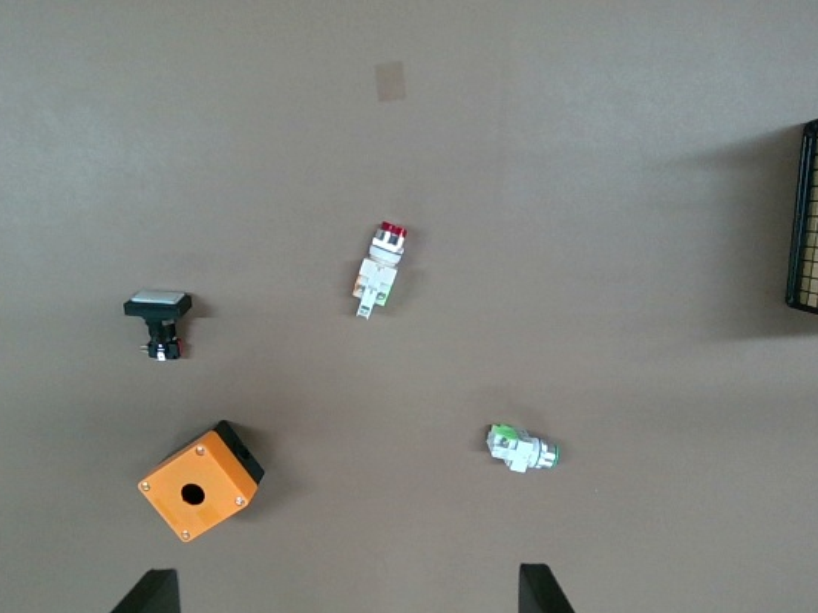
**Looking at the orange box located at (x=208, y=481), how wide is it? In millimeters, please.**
96 mm

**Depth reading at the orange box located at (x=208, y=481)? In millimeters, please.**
508 mm

